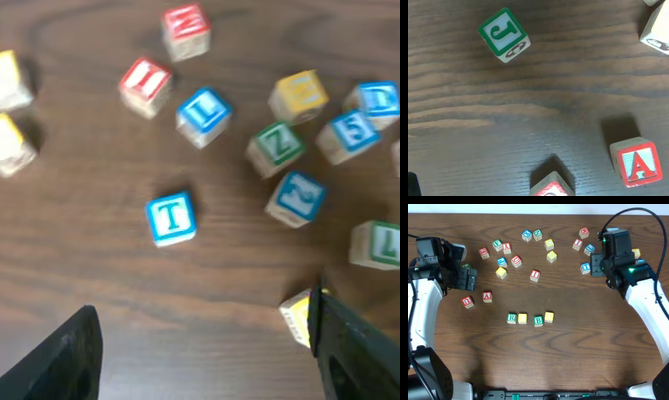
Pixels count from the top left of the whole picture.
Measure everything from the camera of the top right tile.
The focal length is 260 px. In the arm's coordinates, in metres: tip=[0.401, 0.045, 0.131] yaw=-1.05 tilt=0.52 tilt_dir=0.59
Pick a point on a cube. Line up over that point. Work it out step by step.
Cube: at (637, 164)
Where the gripper would land: (548, 144)
Gap right in the picture ≈ 0.069 m
Gap up in the picture ≈ -0.011 m
Picture right, in the arm's axes = (cos(yaw), sin(yaw)) = (cos(-1.05), sin(-1.05)) = (0.498, -0.867)
Picture up, in the arm's axes = (-sin(yaw), cos(yaw)) = (0.867, 0.498)
Move = gap right × picture right + gap up × picture up = 0.069 × (0.498, -0.867) + (-0.011) × (0.867, 0.498) = (0.025, -0.065) m
Target = tip + move = (0.401, 0.045) + (0.025, -0.065) = (0.426, -0.020) m
Distance to move = √(0.025² + (-0.065)²) = 0.070 m
Lined up before the move (within 0.02 m)? 0.070 ≥ 0.02, so no
